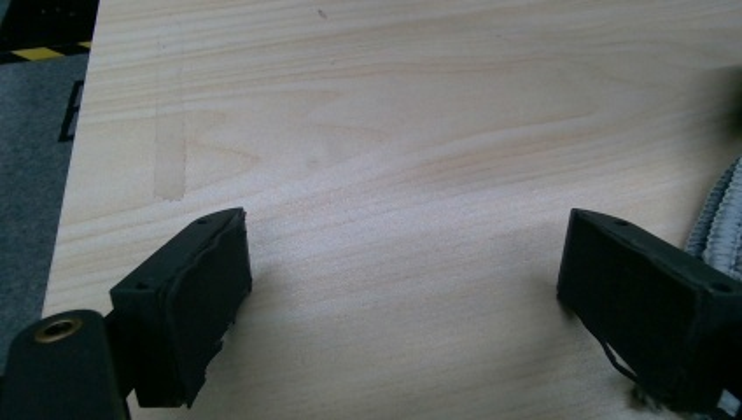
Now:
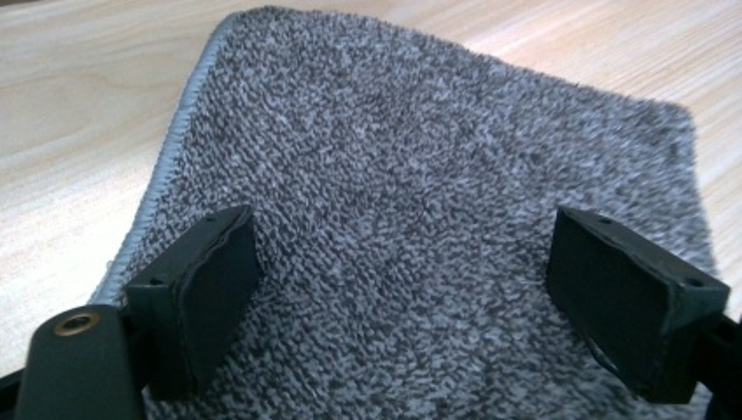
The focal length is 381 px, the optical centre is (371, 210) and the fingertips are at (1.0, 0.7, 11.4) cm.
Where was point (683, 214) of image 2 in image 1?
out of view
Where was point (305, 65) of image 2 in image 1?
out of view
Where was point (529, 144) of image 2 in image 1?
out of view
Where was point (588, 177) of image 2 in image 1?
out of view
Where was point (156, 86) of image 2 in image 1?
[652, 85]
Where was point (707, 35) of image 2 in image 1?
out of view
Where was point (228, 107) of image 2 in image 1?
out of view
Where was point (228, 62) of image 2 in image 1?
out of view
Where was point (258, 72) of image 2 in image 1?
out of view
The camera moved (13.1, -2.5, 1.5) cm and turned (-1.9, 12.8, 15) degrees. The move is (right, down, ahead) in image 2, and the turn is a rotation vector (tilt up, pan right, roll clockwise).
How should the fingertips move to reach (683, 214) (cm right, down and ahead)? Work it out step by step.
In image 1: out of view, so can't triangulate
Depth ~ 10.9 cm
Right of the camera = (x - centre x) * depth / focal length = (683 - 371) * 10.9 / 381 = 8.9 cm
Down from the camera = (y - centre y) * depth / focal length = (214 - 210) * 10.9 / 381 = 0.1 cm
Offset = (right, down, depth) - fingertips = (8.9, 0.1, 10.9) - (1.0, 0.7, 11.4) = (7.9, -0.6, -0.5) cm
Would the fingertips close on that exact spot? no
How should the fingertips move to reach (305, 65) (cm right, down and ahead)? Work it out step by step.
In image 1: out of view, so can't triangulate
Depth ~ 12.2 cm
Right of the camera = (x - centre x) * depth / focal length = (305 - 371) * 12.2 / 381 = -2.1 cm
Down from the camera = (y - centre y) * depth / focal length = (65 - 210) * 12.2 / 381 = -4.6 cm
Offset = (right, down, depth) - fingertips = (-2.1, -4.6, 12.2) - (1.0, 0.7, 11.4) = (-3.1, -5.3, 0.8) cm
Would the fingertips close on that exact spot? no
